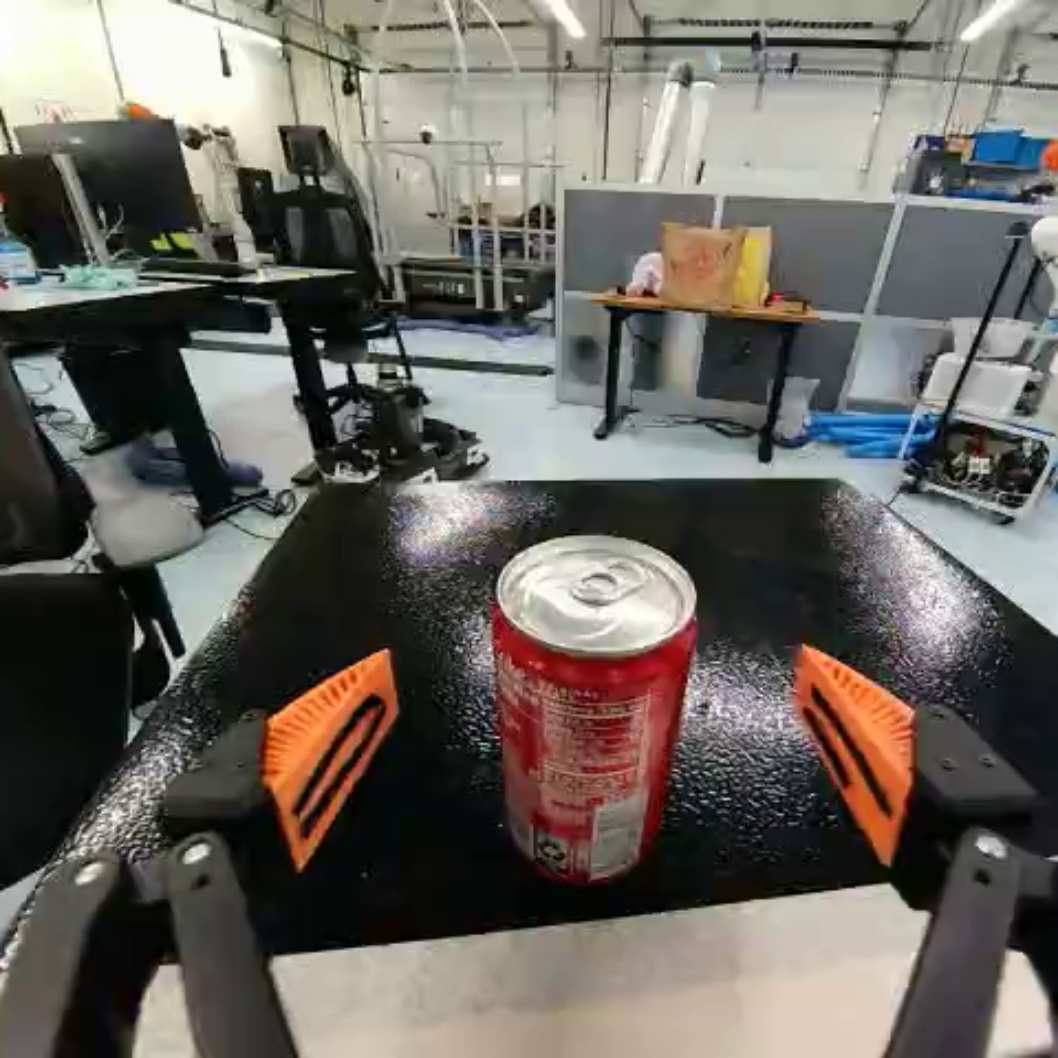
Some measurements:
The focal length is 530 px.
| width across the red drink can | 5.4 cm |
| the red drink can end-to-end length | 11.4 cm |
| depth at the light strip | 15.0 cm |
